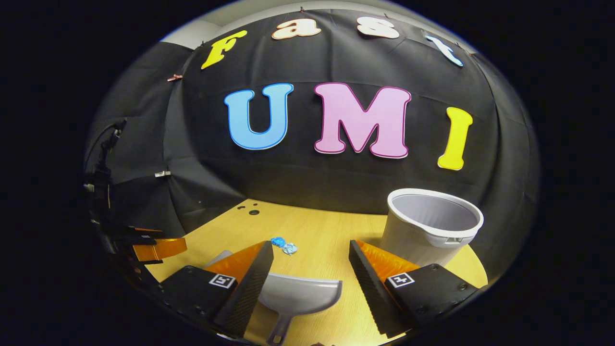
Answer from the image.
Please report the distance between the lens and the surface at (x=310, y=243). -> 0.495 m
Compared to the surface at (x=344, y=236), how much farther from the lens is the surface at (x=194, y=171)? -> 0.175 m
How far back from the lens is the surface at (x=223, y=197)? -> 0.793 m
